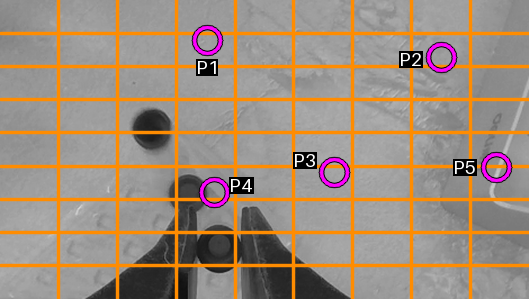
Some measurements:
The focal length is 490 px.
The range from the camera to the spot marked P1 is 0.259 m.
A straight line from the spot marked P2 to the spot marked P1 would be 0.129 m long.
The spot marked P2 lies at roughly 0.280 m from the camera.
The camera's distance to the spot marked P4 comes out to 0.245 m.
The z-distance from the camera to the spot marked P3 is 0.257 m.
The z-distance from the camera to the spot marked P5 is 0.227 m.
